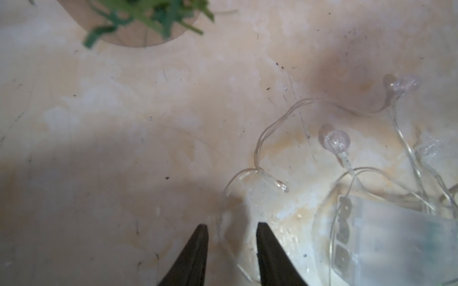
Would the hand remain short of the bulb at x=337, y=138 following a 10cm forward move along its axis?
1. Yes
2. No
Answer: 2
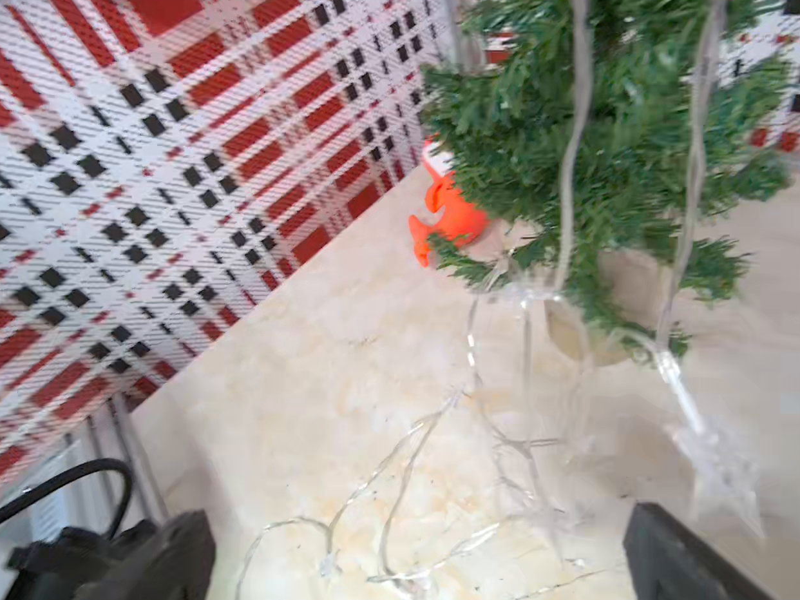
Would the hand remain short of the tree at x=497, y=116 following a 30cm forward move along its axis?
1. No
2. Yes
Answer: 1
